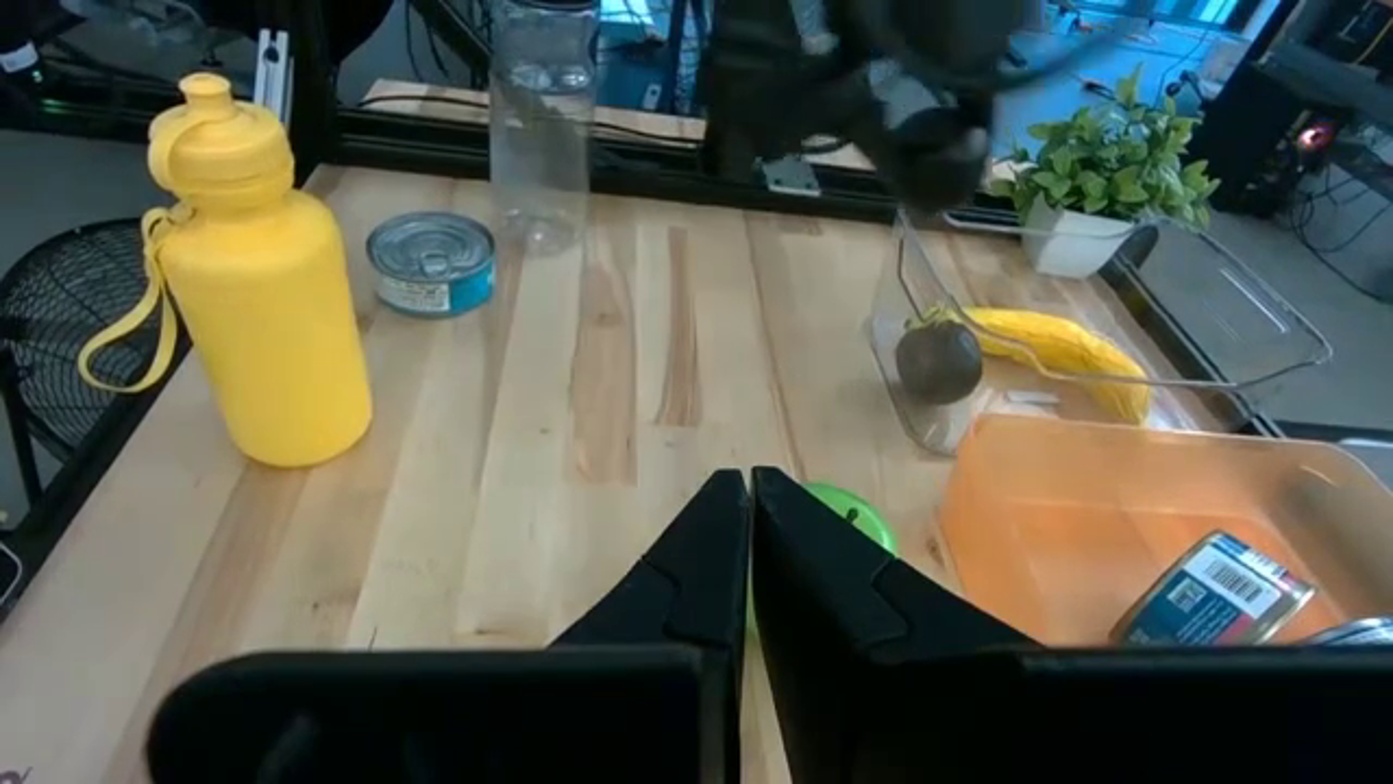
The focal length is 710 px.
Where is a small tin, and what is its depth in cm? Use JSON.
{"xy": [427, 247], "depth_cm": 48.9}
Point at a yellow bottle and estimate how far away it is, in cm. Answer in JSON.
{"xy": [244, 242], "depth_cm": 29.4}
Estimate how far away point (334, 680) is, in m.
0.04
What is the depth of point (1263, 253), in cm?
274.4
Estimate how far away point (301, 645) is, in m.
0.31
